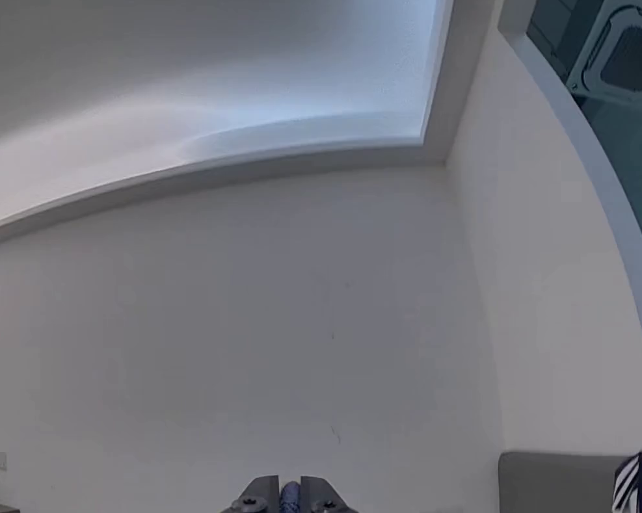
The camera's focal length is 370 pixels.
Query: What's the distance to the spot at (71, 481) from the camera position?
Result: 116.5 cm
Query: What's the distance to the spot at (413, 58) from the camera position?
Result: 149.2 cm
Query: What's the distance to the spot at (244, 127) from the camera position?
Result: 175.4 cm
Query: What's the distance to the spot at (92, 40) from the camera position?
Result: 114.4 cm
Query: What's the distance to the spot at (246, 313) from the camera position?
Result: 156.3 cm
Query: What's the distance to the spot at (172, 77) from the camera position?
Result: 141.1 cm
